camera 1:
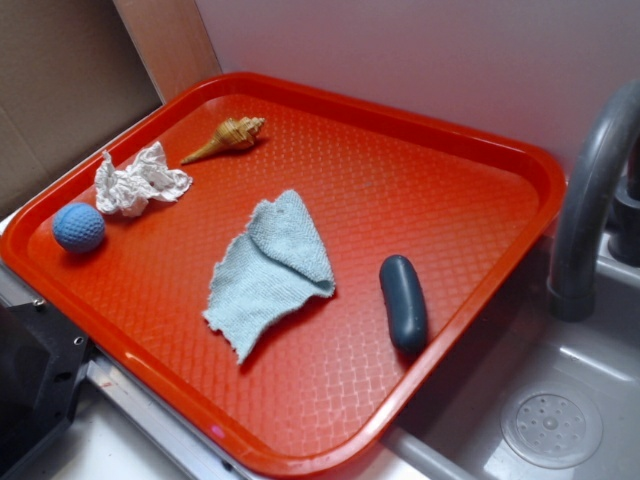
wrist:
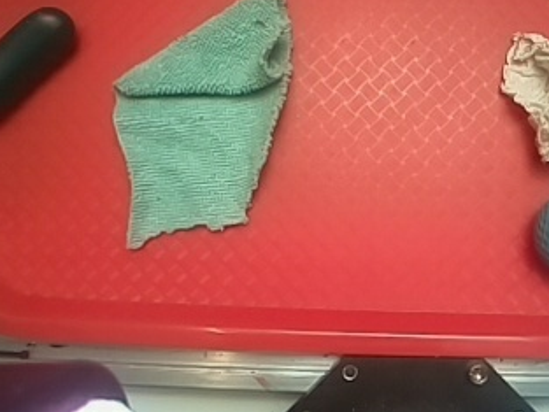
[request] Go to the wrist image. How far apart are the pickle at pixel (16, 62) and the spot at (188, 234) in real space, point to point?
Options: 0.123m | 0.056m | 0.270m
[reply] 0.123m
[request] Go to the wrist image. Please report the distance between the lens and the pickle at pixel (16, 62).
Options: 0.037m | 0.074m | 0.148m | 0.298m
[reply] 0.298m
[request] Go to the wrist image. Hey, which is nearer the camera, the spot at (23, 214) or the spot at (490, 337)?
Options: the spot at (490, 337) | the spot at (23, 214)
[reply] the spot at (490, 337)
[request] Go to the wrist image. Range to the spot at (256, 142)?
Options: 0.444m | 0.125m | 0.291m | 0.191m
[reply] 0.291m
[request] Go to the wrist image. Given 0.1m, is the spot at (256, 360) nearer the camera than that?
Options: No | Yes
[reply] No
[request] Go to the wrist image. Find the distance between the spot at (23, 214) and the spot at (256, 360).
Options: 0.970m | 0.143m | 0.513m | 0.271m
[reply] 0.143m
